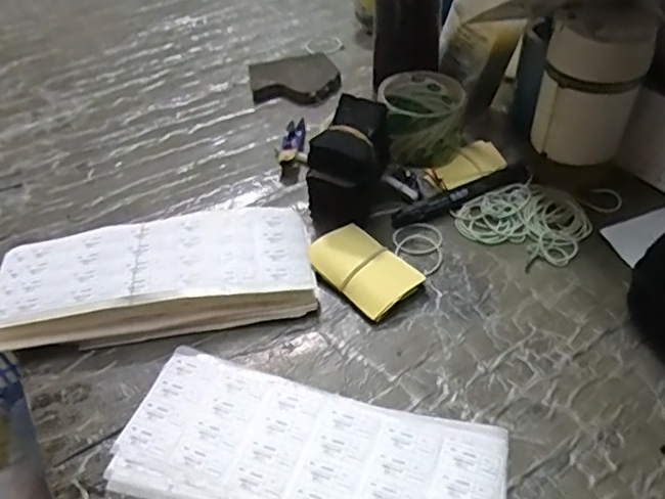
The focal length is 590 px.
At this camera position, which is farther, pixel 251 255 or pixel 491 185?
pixel 491 185

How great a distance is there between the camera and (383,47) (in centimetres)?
63.0

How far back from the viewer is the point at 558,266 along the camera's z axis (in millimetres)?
510

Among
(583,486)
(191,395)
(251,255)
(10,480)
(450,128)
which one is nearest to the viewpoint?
(583,486)

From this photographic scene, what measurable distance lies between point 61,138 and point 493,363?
1.760 ft

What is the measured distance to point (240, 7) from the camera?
0.898 metres

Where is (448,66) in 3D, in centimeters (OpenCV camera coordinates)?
(12.8, -20.2, 65.8)

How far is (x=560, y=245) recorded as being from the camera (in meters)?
0.523

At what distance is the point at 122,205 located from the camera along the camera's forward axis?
599 mm

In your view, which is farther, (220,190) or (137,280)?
(220,190)

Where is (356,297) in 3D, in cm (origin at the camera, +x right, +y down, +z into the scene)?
(2.0, 3.9, 49.0)

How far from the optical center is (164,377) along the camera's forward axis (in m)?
0.450

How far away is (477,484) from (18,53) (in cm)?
80.4

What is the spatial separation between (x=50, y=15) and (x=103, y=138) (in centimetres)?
37.3

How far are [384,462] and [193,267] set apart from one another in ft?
0.692

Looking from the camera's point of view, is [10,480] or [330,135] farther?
[10,480]

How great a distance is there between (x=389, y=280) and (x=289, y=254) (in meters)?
0.086

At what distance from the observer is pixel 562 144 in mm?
544

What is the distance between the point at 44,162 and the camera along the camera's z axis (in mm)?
648

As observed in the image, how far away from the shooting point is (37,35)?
2.819ft

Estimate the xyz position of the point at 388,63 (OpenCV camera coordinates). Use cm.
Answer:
(6.0, -20.0, 63.9)

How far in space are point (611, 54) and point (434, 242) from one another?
21.2cm

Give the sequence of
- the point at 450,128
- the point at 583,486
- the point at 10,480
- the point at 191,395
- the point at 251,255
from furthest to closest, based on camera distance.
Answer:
the point at 10,480
the point at 450,128
the point at 251,255
the point at 191,395
the point at 583,486
